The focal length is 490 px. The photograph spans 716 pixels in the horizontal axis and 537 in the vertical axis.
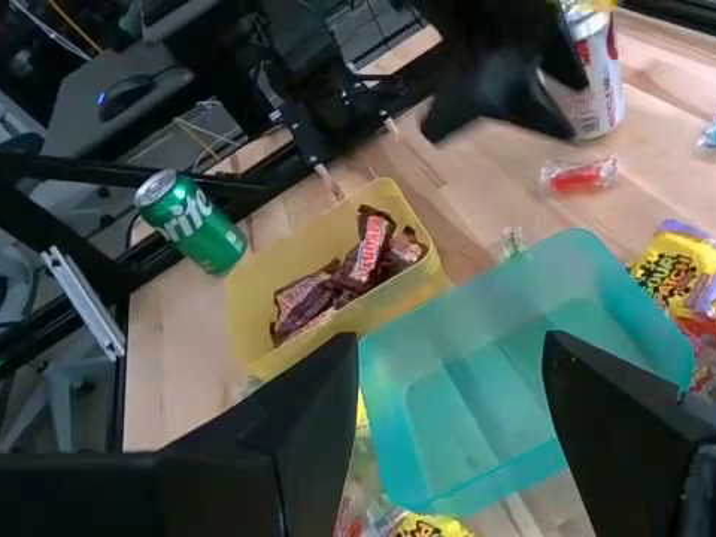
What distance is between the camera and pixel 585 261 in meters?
0.325

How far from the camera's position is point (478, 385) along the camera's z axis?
35.1 cm

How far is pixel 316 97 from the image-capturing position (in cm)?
60.4

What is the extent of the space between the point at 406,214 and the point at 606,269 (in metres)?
0.178

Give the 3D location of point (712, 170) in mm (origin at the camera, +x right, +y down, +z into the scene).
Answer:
(290, -80, 362)

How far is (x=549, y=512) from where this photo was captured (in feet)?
0.919

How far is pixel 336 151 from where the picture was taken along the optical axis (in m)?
0.636

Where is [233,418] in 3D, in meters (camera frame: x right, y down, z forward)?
(-0.017, 0.020, 0.068)

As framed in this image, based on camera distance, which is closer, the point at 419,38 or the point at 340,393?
the point at 340,393

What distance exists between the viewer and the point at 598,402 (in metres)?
0.076

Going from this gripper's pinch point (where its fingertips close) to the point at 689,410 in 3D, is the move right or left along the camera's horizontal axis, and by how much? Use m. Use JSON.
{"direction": "right", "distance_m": 0.024}

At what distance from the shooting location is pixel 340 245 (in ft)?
1.585

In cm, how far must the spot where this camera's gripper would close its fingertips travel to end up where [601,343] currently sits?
26.3

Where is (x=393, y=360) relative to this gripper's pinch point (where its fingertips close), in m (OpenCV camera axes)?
(0.005, 0.050, 0.255)

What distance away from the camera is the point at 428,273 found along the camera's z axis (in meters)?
0.385

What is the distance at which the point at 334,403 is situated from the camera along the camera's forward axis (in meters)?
0.082

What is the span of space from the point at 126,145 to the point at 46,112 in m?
2.788

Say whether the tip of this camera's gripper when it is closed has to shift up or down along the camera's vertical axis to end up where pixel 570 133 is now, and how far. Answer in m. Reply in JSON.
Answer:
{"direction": "up", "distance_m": 0.112}

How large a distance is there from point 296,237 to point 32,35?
3477 millimetres

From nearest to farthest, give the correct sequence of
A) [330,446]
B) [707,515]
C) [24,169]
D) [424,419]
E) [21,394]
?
[707,515]
[330,446]
[424,419]
[24,169]
[21,394]

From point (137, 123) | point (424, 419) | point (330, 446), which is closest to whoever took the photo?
point (330, 446)

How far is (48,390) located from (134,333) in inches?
65.32

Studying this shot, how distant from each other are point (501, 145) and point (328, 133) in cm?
23.4

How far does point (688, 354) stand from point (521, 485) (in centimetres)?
12.6

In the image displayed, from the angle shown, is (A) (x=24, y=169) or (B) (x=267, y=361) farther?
(A) (x=24, y=169)

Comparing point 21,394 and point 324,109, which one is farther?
point 21,394

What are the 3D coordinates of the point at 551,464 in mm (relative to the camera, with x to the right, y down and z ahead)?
(114, 115, 272)
